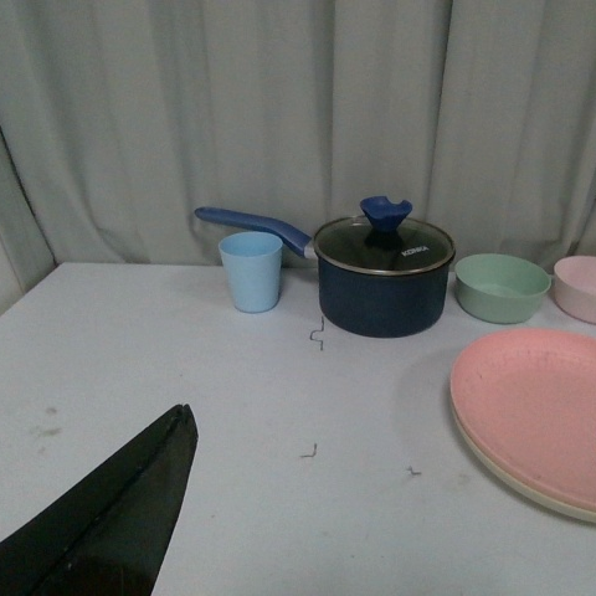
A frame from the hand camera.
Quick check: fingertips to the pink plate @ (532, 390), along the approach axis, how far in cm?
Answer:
30.8
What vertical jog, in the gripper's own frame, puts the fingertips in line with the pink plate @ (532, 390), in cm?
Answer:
down by 25.2
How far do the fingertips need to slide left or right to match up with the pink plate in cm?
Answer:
right by 18.1
